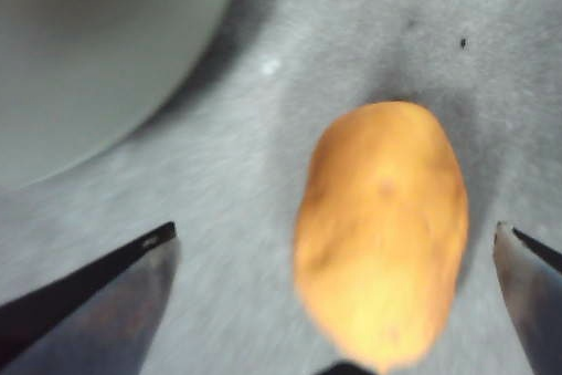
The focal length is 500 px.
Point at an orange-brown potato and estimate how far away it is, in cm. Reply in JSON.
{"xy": [384, 212], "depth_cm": 14.7}
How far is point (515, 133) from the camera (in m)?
0.211
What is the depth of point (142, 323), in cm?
10.9
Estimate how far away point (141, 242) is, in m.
0.113
